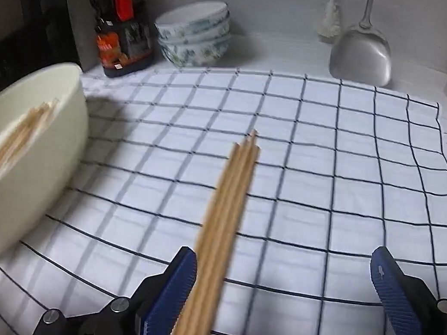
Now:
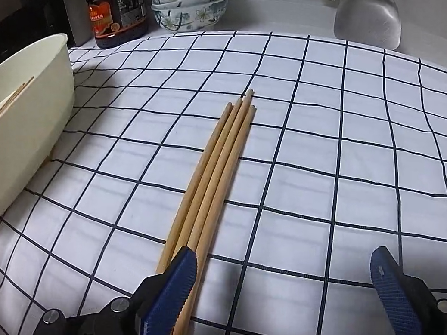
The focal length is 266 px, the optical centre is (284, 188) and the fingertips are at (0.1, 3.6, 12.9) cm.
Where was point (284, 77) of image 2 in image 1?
[284, 116]
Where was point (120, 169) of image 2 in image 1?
[138, 201]
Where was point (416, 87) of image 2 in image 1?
[404, 123]
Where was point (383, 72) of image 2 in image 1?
[374, 109]
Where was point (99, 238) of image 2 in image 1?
[123, 263]
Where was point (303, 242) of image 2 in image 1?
[303, 268]
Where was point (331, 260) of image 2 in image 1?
[327, 282]
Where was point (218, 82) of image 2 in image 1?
[225, 121]
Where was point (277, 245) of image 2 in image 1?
[282, 271]
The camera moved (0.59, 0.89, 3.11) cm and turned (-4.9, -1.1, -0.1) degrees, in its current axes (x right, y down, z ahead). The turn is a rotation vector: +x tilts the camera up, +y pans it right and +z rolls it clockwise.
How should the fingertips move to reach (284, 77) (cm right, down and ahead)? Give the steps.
Match in image 1: (284, 116)
Lens distortion: too large to triangulate
Estimated depth ~ 26.4 cm
Right of the camera ~ 0.0 cm
Down from the camera ~ -11.8 cm
Offset = (right, down, depth) - fingertips = (0.0, -11.8, 26.4) - (0.1, 3.6, 12.9) = (-0.1, -15.4, 13.5) cm
Between the fingers? no
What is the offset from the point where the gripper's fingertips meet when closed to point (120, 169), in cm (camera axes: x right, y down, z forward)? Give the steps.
Match in image 1: (138, 201)
Lens distortion: too large to triangulate
Estimated depth ~ 18.1 cm
Right of the camera ~ -13.0 cm
Down from the camera ~ -1.5 cm
Offset = (right, down, depth) - fingertips = (-13.0, -1.5, 18.1) - (0.1, 3.6, 12.9) = (-13.1, -5.1, 5.2) cm
Between the fingers? no
